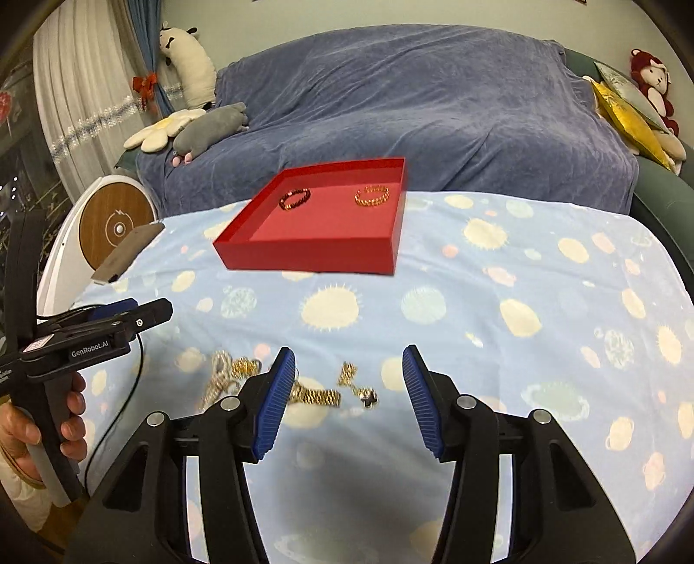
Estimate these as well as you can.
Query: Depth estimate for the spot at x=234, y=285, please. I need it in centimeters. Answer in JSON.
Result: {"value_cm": 33}
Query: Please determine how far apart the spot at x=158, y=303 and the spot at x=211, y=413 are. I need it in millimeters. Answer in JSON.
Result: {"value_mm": 143}
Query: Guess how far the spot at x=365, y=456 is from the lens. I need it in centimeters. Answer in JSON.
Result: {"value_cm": 17}
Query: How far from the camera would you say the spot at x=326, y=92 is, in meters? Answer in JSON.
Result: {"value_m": 1.01}
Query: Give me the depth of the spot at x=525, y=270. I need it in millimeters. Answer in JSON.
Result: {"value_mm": 263}
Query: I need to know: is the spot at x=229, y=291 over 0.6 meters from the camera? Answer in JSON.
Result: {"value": false}
